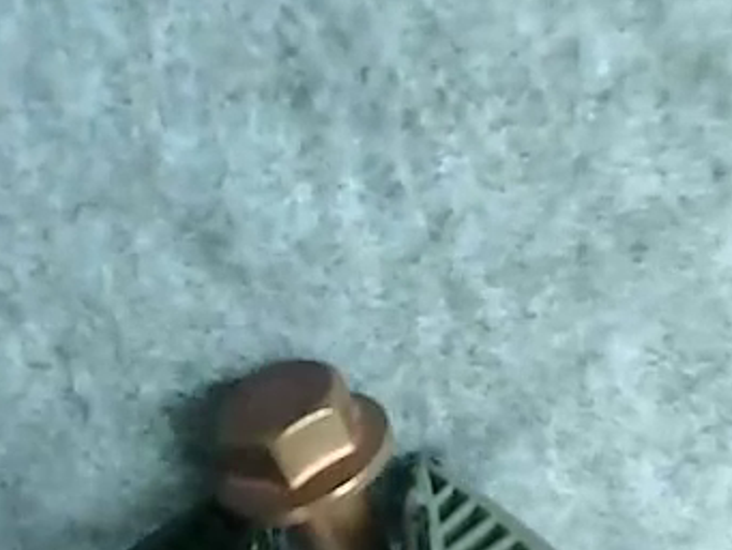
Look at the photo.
[request] From this vantage point, how far off is point <606, 413>, in cm? No need to be exact. Number only.
[reply] 12
[request] Tell me the distance between the camera and the bolt seen at <312, 441>. In cm, please. No need to be exact. Number only.
[reply] 10
[request] Could you check if point <162, 183> is closer to the camera than 20 centimetres? Return a boolean.
[reply] True
[request] Is point <61, 91> or point <475, 469> the nearer one?
[reply] point <61, 91>
[request] I need the actual distance from the bolt seen at <312, 441> to point <61, 91>, not the on-screen one. In cm, please. No need to be exact. Number only.
[reply] 4
[request] Would you say point <413, 9> sits under 8 centimetres away from the camera? Return a boolean.
[reply] False
[request] Let me know whether point <610, 233> is farther from the camera than 5 centimetres. Return a boolean.
[reply] True
